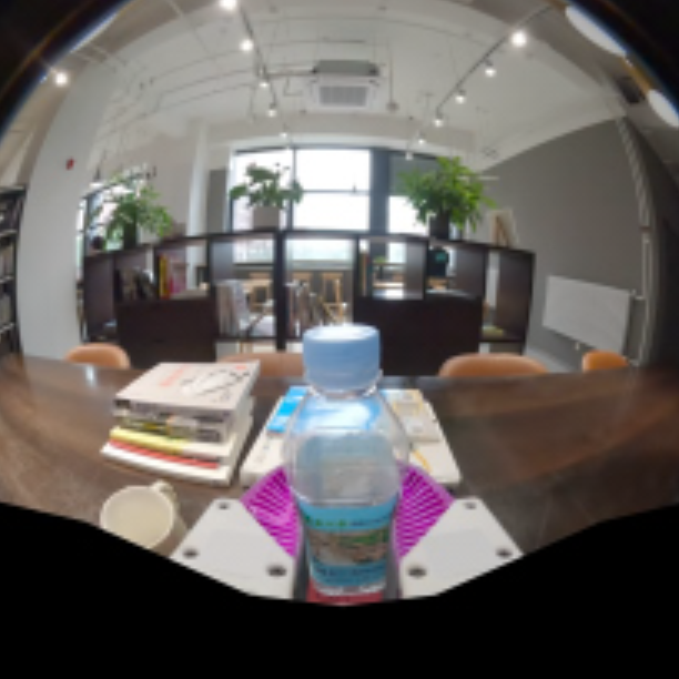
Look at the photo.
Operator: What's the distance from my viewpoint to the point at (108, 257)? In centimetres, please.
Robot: 147.3
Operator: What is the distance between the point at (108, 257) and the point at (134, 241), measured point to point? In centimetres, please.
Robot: 31.9
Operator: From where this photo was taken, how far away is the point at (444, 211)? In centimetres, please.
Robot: 149.5
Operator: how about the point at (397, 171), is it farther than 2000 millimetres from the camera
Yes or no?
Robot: Yes
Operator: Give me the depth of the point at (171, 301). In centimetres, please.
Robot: 142.1
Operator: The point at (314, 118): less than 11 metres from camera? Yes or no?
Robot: Yes
